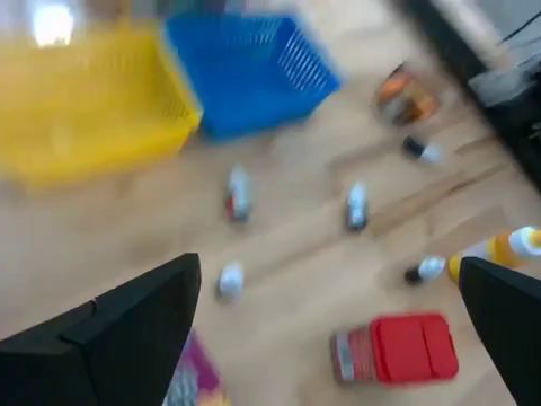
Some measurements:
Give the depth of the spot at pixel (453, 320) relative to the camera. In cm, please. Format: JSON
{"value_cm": 36.0}
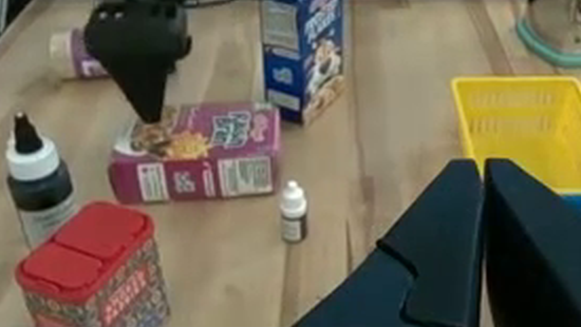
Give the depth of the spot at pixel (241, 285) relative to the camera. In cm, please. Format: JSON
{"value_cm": 48.6}
